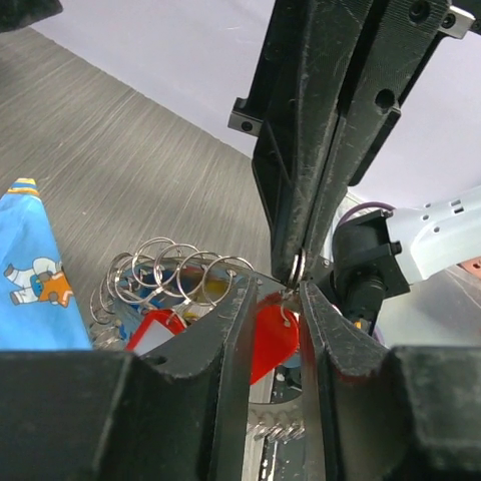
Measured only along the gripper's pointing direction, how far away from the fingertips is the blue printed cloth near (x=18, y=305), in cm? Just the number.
7.3
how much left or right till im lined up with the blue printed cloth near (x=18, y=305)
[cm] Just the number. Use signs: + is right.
-20.4
